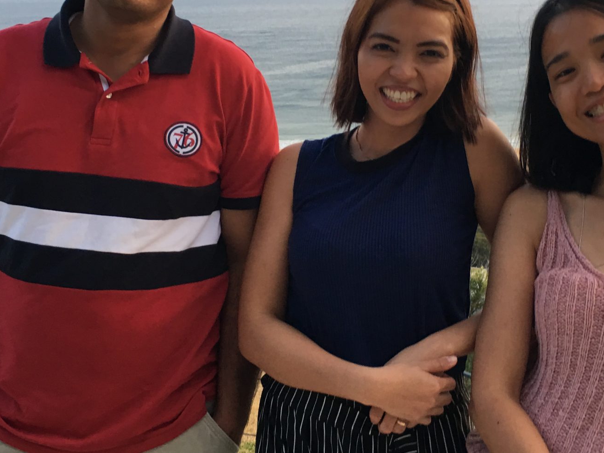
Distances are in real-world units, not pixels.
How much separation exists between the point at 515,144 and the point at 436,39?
16.1 inches

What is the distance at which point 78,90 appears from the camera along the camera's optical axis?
1816mm

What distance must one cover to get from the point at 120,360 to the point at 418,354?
669 mm

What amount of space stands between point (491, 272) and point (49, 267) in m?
0.97

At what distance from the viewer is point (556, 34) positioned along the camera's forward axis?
1.61 metres

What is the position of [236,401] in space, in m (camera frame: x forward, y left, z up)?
(1.97, 0.16, -0.43)

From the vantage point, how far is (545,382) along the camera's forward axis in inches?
61.8

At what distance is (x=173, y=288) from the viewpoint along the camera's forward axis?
183 centimetres

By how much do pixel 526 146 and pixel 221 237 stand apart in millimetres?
748

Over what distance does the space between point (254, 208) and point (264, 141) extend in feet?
0.54

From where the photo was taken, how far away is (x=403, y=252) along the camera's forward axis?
1696 mm

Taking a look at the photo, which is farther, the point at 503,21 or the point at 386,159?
the point at 503,21

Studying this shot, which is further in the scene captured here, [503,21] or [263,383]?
[503,21]

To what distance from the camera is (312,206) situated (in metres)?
1.82

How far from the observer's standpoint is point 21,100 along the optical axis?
5.94ft

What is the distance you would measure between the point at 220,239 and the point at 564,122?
0.84 m

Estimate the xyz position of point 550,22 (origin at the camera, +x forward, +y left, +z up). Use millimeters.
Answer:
(1639, -521, 430)

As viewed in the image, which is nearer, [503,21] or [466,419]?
[466,419]

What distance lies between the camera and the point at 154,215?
1.80 m

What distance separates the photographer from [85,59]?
1817 millimetres

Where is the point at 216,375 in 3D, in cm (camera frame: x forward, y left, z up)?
(198, 21, -37)
